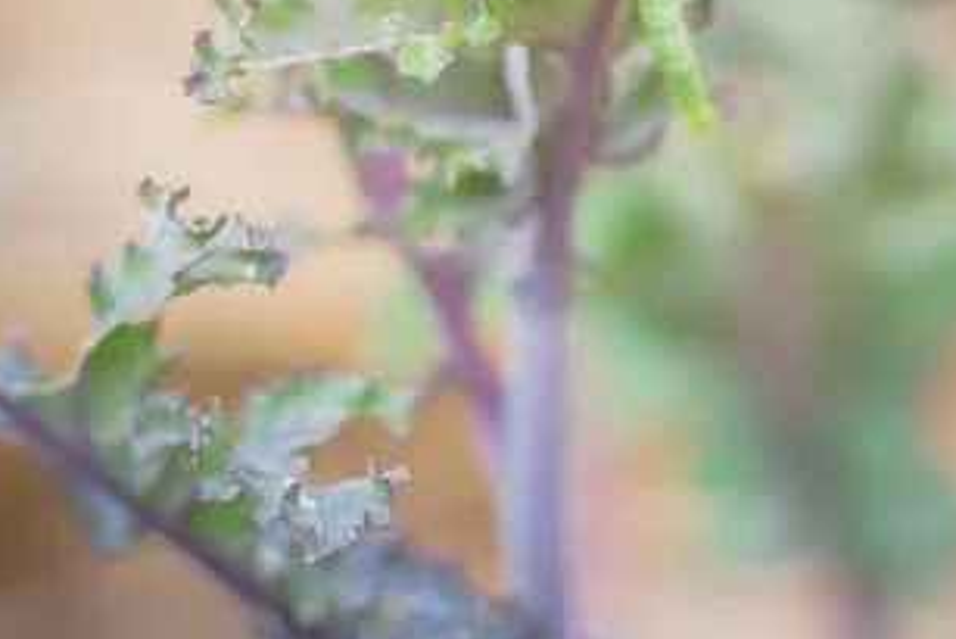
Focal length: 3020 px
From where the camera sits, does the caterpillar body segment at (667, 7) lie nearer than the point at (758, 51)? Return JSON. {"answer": true}
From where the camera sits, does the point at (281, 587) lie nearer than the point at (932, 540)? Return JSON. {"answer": true}
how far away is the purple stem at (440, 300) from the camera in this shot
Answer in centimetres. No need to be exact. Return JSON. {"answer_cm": 42}
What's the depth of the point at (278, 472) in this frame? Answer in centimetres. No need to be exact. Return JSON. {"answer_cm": 36}
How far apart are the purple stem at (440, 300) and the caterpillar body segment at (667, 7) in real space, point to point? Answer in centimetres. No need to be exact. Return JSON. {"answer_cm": 11}
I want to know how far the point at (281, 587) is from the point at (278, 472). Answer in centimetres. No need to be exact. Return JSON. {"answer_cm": 3}
